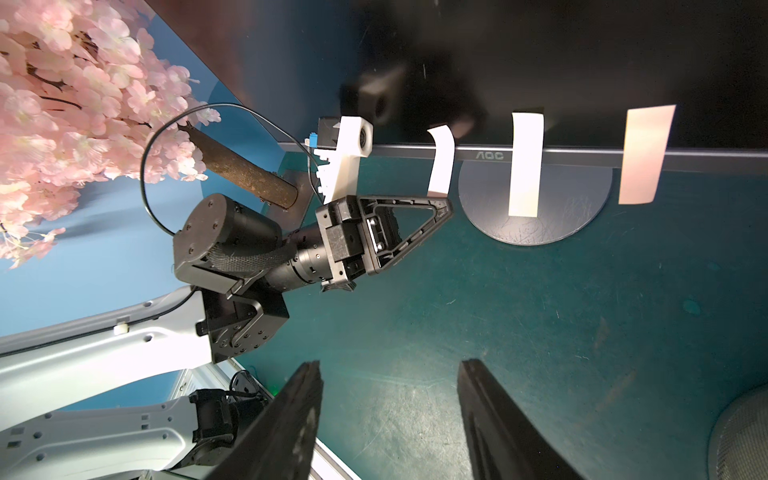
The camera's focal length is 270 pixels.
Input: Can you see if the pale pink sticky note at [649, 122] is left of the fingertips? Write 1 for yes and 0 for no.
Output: 0
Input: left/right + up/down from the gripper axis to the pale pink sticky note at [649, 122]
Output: Go 0.155m right and 0.069m up.
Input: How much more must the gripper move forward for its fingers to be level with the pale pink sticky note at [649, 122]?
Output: About 0.106m along the axis.
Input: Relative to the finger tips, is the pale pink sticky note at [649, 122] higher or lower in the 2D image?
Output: The pale pink sticky note at [649, 122] is higher in the 2D image.
